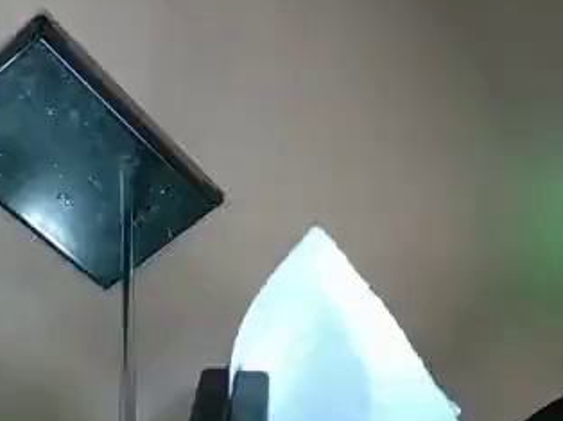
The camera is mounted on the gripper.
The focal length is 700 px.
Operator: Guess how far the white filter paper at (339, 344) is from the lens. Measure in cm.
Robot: 16.6 cm
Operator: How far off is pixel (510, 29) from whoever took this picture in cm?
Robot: 56.3 cm
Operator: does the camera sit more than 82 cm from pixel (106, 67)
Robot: no
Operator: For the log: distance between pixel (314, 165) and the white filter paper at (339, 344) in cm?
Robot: 43.3 cm
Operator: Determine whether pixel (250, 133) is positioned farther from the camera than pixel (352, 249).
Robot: no
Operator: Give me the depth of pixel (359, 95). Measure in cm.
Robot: 56.6 cm
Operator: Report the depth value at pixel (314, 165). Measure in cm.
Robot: 59.3 cm
